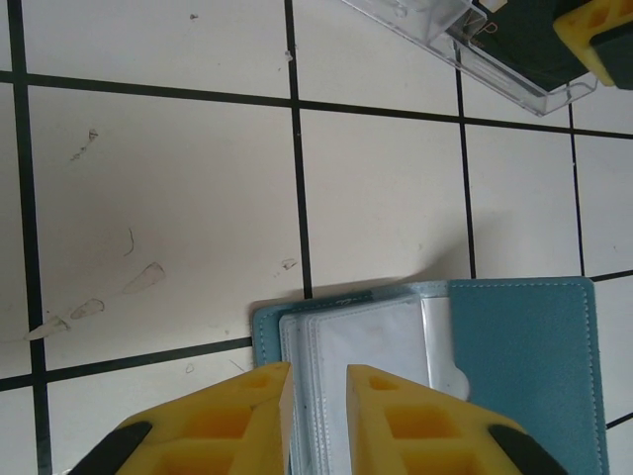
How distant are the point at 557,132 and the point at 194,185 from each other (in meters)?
0.232

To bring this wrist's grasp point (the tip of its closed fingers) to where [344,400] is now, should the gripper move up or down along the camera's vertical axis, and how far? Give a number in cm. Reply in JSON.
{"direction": "down", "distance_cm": 3.2}

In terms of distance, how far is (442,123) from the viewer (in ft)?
0.686

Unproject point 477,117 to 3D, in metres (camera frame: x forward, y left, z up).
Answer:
(0.221, -0.092, 0.069)

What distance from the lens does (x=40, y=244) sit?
130 millimetres

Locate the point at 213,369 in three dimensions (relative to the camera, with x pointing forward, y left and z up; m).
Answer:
(0.153, 0.040, -0.051)

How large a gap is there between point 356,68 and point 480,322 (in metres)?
0.133

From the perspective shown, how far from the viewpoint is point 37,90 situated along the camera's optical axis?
13.2 centimetres

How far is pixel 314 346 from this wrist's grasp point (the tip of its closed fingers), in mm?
61

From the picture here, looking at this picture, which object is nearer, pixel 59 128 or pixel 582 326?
pixel 59 128

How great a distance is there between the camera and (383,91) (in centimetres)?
19.3

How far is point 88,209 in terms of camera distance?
13.7 centimetres

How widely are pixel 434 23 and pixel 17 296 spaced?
0.741ft

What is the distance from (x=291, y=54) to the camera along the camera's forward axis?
17.3cm

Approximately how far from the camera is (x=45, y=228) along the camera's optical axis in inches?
5.17

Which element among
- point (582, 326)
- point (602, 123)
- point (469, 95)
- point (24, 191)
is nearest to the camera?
point (24, 191)

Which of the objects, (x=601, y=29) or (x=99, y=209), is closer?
(x=99, y=209)

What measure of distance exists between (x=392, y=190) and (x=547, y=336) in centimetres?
9.4

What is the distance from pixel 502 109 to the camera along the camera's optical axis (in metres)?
0.230

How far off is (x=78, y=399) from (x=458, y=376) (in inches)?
6.32

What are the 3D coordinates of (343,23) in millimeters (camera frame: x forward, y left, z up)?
(185, -14, 103)

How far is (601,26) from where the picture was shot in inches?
6.37

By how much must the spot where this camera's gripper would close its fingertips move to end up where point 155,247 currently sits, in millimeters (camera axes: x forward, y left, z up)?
(52, 61, 31)

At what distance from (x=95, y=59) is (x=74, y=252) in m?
0.070

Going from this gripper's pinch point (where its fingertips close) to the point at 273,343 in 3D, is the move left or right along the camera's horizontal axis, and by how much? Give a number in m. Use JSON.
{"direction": "left", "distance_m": 0.018}

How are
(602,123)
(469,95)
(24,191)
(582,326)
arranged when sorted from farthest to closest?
1. (602,123)
2. (469,95)
3. (582,326)
4. (24,191)

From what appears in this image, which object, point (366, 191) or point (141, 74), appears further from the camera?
point (366, 191)
